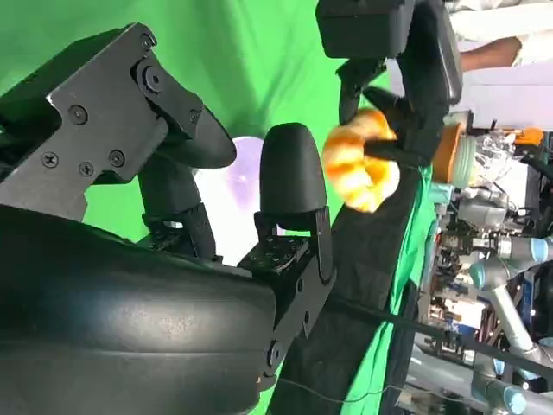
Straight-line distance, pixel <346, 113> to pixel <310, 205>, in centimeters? distance from pixel <346, 113> to pixel <310, 205> is roughly 20.4 cm
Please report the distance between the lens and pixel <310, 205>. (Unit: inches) The estimated depth of pixel <310, 205> from the camera is 4.3 in.
